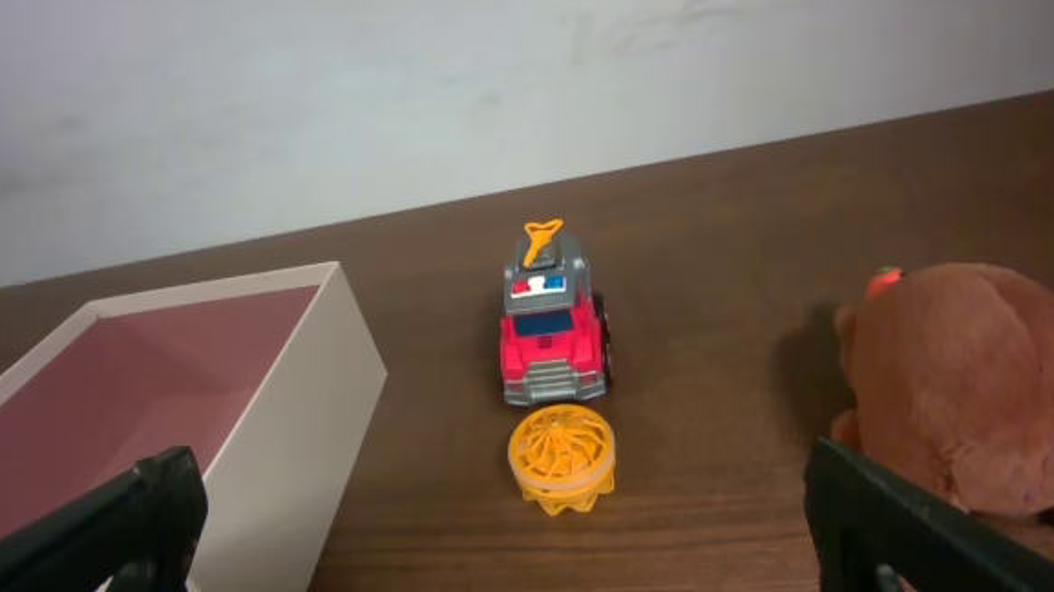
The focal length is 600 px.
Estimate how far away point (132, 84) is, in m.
0.61
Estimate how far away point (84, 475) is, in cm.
38.0
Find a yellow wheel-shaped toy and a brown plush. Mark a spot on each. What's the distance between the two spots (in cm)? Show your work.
Yellow wheel-shaped toy: pixel (565, 455), depth ≈ 27.9 cm
Brown plush: pixel (969, 382), depth ≈ 20.7 cm
Difference in the image plane ≈ 14.2 cm
Depth difference = 27.9 - 20.7 = 7.2 cm
Distance = √(difference in the image plane² + depth difference²) = √(14.2² + 7.2²) = 15.9 cm
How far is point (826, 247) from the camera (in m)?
0.41
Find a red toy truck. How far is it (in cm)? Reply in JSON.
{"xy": [548, 331], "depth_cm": 32.5}
